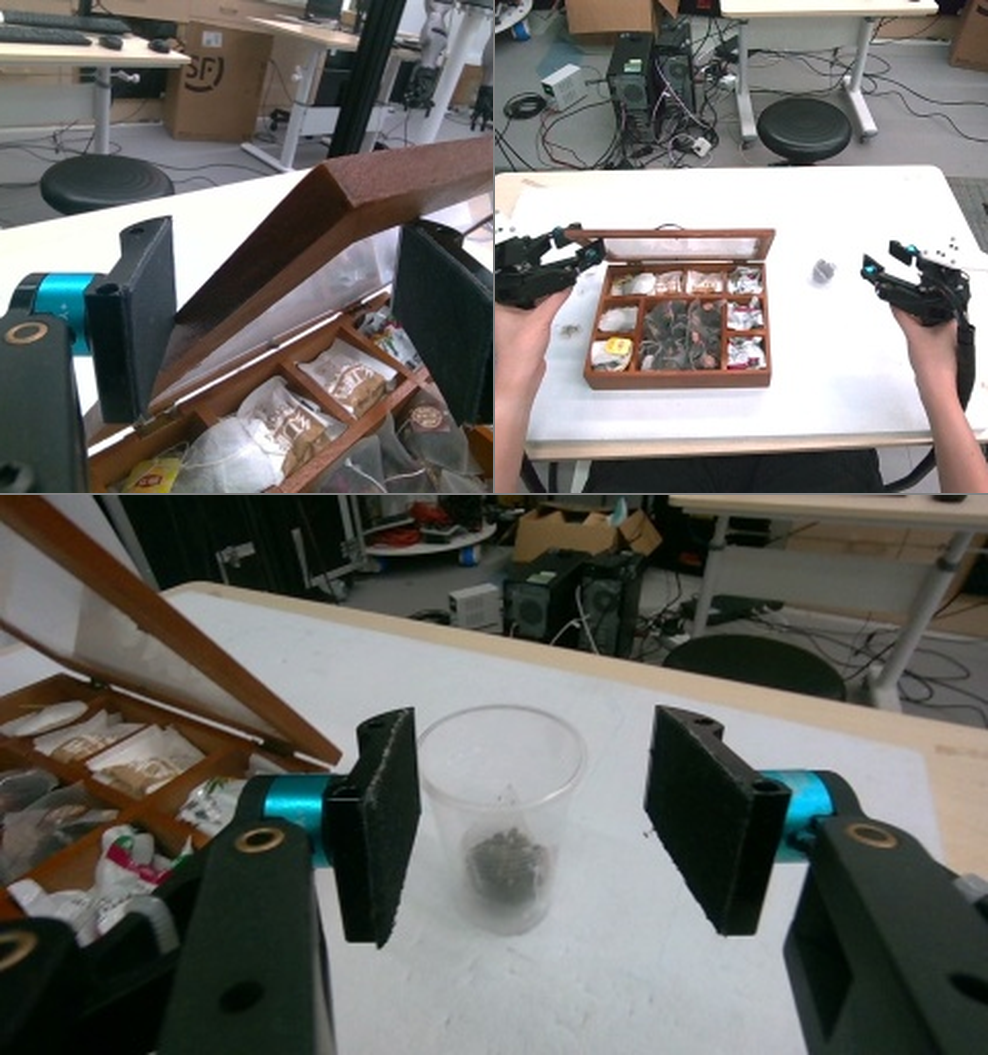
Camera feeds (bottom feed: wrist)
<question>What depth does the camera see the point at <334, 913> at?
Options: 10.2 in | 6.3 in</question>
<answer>10.2 in</answer>
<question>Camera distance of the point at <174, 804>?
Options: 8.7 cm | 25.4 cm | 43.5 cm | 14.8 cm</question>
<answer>25.4 cm</answer>
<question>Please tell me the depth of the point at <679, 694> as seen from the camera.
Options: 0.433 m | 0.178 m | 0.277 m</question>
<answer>0.433 m</answer>
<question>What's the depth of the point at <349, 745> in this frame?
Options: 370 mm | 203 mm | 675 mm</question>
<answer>370 mm</answer>
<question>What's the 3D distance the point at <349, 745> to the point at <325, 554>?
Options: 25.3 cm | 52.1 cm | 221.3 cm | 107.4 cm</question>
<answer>221.3 cm</answer>
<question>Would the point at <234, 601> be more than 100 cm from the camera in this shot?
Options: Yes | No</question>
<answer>No</answer>
